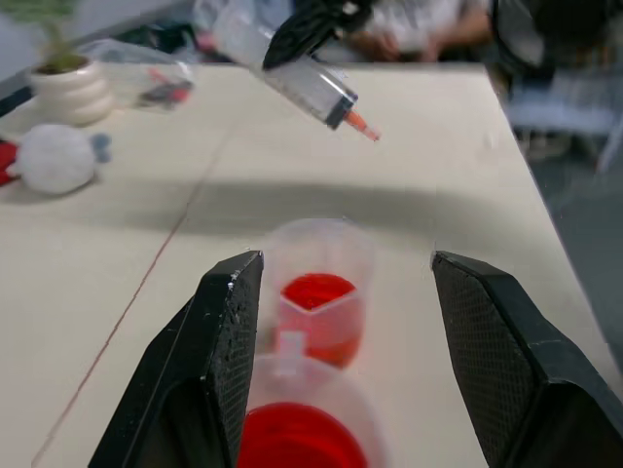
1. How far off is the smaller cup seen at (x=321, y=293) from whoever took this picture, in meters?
The camera is 0.269 m from the smaller cup seen at (x=321, y=293).
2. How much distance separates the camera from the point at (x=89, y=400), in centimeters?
Close to 26.4 cm.
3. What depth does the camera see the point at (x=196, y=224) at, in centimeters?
39.9 cm or so.
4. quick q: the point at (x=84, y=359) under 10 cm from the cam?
no
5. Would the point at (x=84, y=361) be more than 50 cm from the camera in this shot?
no
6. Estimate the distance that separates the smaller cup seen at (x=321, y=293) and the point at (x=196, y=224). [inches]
Approximately 7.4 in.
